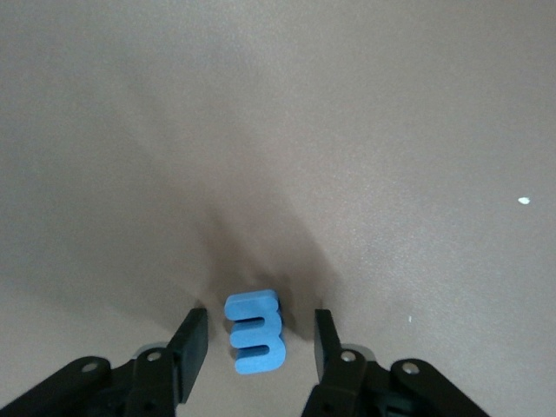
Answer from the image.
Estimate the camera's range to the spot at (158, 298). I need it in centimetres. Somewhere near 15.0 cm.
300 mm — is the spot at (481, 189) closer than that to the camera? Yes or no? Yes.
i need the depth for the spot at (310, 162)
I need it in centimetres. The spot at (310, 162) sits about 14.2 cm away.
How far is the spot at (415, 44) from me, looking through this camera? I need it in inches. That's 5.3 in.
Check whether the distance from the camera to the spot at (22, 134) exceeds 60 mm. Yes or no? Yes.
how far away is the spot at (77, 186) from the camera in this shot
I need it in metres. Depth: 0.140 m.
